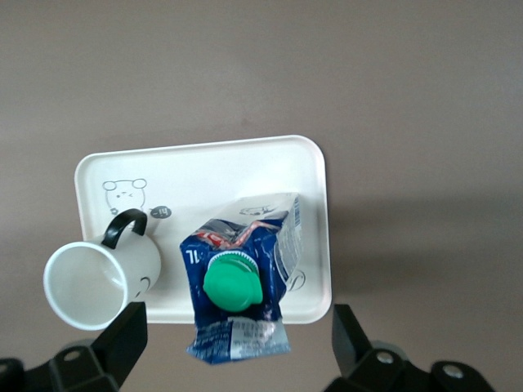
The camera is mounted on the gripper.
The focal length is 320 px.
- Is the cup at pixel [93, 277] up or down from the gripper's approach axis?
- It's down.
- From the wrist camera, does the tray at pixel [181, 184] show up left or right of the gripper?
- From what I can see, left.
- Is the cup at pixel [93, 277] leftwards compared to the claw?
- yes
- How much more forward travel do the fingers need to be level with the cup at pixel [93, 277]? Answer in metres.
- Roughly 0.212 m ahead of the tips.
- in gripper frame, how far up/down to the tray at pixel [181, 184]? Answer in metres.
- Move the gripper 0.050 m up.
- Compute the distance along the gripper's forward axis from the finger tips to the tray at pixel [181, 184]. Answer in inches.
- Still 9.0 in.
